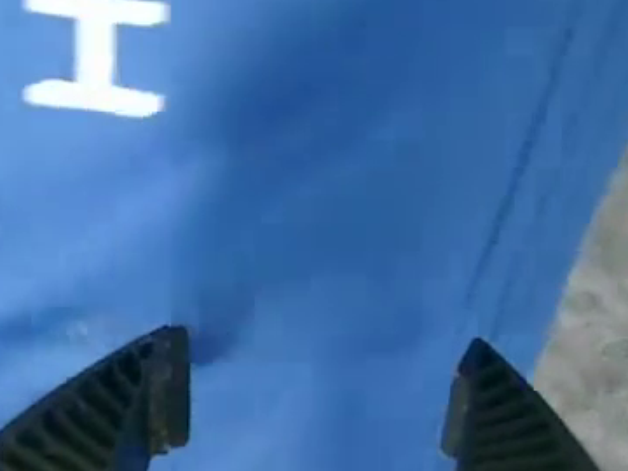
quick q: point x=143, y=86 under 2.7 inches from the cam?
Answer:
No
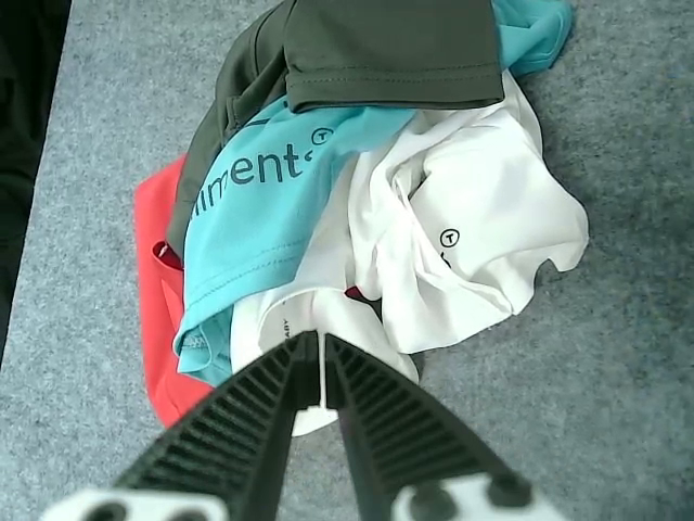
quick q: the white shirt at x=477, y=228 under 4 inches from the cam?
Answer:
No
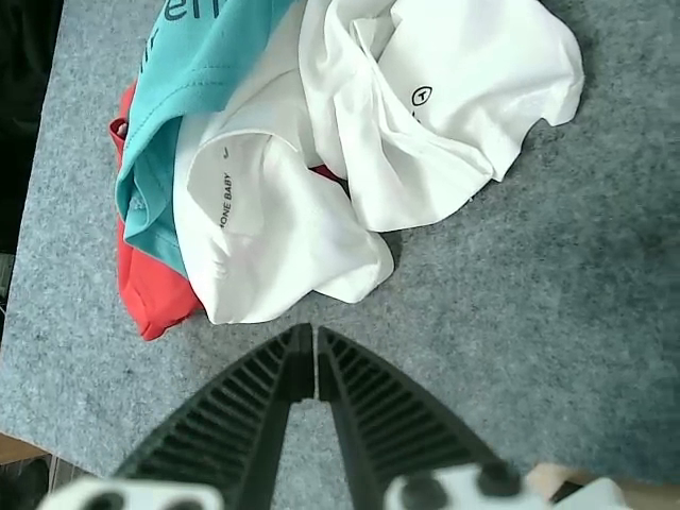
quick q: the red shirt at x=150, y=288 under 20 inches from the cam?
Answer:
Yes
